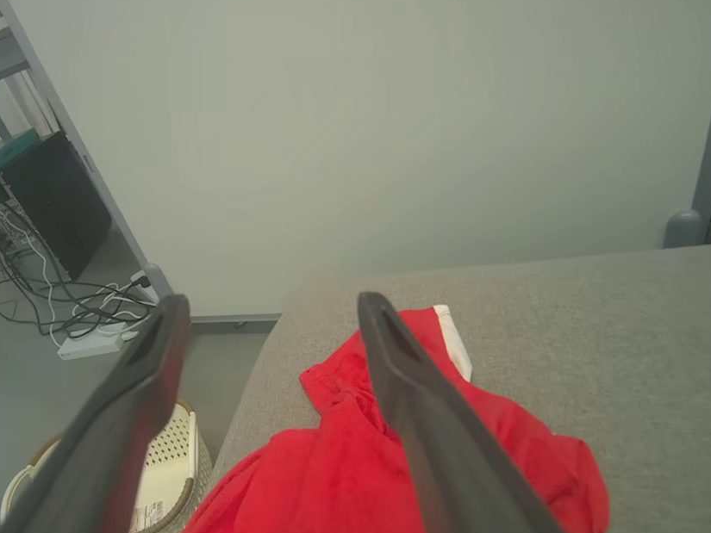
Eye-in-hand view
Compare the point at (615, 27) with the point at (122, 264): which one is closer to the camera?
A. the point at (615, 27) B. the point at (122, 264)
A. the point at (615, 27)
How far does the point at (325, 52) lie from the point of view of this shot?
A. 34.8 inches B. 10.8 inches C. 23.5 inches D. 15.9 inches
C. 23.5 inches
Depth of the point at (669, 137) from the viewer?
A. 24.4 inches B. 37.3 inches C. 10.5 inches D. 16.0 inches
A. 24.4 inches
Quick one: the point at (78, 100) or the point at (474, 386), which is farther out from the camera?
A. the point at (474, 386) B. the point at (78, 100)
B. the point at (78, 100)
